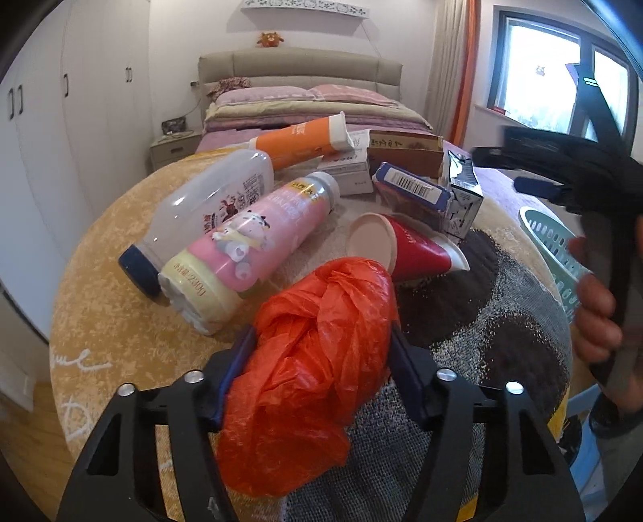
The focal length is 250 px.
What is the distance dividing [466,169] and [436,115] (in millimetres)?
2660

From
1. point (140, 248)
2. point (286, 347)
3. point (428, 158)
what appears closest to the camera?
point (286, 347)

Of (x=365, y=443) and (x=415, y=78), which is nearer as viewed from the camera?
(x=365, y=443)

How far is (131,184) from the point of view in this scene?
1330 millimetres

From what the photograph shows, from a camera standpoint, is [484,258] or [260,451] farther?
[484,258]

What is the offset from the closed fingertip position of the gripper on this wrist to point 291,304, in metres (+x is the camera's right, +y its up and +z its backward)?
(-0.013, 0.018, 0.026)

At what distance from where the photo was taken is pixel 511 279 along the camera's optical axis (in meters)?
0.197

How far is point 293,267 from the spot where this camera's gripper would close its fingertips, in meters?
0.073

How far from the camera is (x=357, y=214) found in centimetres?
25.0

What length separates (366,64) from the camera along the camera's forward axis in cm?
175.3

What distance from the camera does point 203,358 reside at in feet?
0.423

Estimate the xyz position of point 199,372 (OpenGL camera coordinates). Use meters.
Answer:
(-0.044, -0.038, -0.075)

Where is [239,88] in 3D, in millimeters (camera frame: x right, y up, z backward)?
(-647, 1388, -1488)

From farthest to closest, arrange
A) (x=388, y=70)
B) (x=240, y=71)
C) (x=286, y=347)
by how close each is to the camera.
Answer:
(x=388, y=70) → (x=240, y=71) → (x=286, y=347)

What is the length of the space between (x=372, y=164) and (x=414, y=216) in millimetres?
90

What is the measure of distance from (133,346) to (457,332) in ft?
0.746

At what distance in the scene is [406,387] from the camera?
0.263ft

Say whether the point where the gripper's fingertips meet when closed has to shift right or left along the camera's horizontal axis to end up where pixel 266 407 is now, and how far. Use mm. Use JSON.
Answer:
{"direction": "left", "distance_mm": 19}

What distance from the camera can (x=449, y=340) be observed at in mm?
151

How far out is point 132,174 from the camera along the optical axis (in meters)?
1.342

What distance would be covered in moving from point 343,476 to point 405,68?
119.56 inches

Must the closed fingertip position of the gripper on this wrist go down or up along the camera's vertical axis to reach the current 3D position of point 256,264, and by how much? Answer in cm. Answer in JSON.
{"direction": "up", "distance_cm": 3.6}

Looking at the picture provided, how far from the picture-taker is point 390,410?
0.391 feet

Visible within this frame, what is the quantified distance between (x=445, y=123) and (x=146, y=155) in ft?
9.490

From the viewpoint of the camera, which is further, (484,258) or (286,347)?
(484,258)

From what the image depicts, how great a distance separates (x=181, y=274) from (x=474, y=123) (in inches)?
107.41

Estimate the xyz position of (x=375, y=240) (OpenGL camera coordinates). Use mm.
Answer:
(36, 18, -168)
